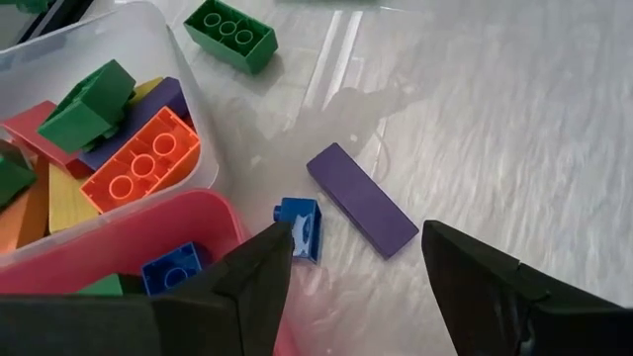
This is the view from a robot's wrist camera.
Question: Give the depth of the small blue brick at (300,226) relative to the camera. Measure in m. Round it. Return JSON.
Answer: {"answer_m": 0.17}

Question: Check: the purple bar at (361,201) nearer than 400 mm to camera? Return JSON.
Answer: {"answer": true}

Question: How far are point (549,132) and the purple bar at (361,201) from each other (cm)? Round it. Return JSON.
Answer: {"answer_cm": 14}

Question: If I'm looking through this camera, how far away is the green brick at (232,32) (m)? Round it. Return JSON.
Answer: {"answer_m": 0.23}

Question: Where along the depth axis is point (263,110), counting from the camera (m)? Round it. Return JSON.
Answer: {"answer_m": 0.24}

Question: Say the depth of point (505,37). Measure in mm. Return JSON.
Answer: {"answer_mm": 238}

